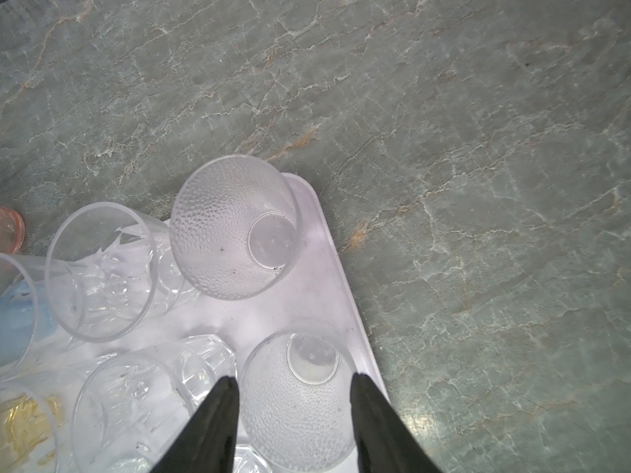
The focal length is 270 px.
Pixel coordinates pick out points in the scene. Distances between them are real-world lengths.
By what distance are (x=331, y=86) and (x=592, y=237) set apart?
240mm

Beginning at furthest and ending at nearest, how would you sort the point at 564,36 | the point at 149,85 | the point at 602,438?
1. the point at 149,85
2. the point at 564,36
3. the point at 602,438

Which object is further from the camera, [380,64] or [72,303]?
[380,64]

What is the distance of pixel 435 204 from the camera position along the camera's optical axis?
23.7cm

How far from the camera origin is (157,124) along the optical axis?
26.8 cm

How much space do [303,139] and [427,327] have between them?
0.617ft

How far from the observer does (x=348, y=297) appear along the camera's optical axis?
0.232 metres

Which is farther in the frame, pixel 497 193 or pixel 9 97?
pixel 9 97

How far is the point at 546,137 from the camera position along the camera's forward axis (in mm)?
235

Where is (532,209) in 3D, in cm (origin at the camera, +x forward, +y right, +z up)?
(23.1, 17.2, 2.0)

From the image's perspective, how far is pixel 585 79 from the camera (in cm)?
23.7

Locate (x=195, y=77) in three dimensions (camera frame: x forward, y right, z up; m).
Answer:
(0.269, -0.127, 0.156)

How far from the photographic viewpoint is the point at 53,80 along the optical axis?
0.284 metres

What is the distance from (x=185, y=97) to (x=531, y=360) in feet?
1.242

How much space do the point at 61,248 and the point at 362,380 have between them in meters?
0.211

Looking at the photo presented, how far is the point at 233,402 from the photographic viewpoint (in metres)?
0.086

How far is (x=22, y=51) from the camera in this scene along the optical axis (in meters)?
0.292

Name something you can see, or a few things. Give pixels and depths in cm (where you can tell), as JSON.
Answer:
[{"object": "frosted dimpled glass", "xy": [299, 411]}, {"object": "tray", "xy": [332, 288], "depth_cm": 23.4}]
